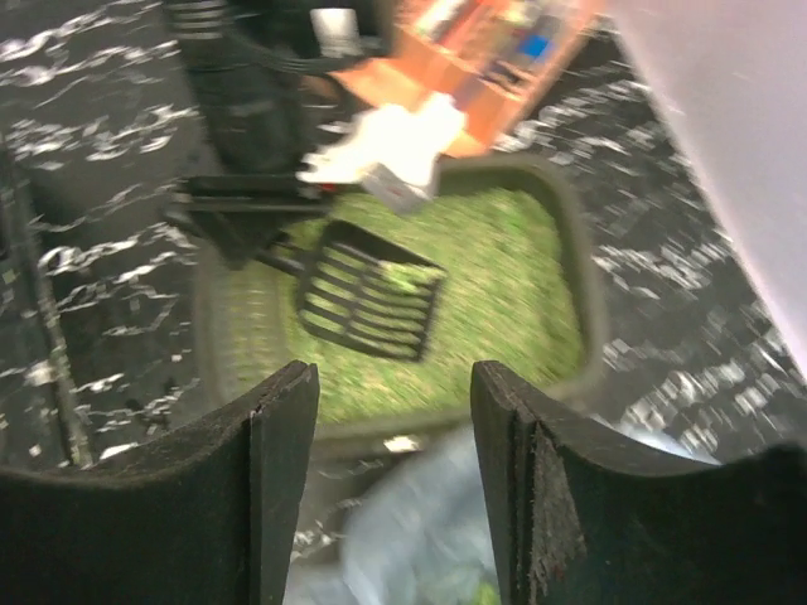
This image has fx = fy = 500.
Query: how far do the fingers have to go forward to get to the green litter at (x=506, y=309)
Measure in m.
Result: 0.232m
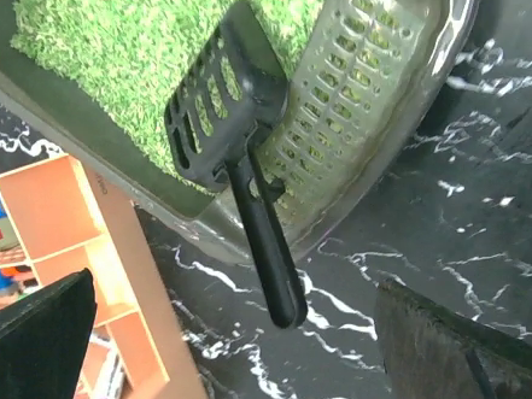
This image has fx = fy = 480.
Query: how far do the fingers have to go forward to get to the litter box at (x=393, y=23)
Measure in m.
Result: 0.143m
